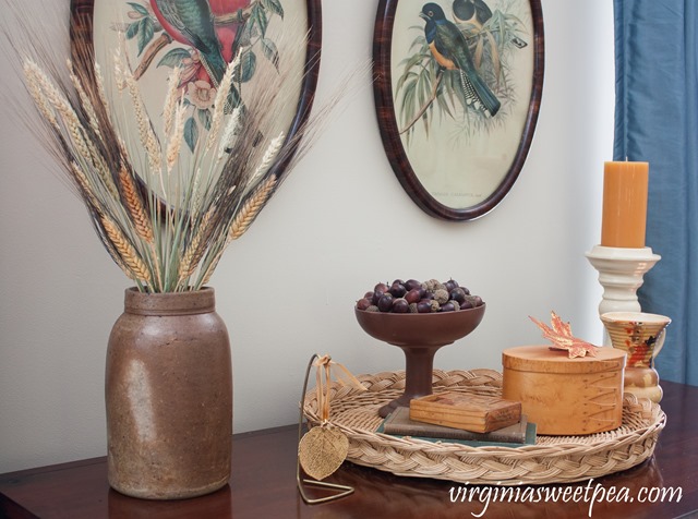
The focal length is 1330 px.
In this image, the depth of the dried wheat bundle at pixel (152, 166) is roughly 1.67m.
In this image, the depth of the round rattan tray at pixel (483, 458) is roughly 1.77m.
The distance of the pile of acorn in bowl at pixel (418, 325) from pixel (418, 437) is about 0.18m.
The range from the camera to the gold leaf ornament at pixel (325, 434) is 1.79m.
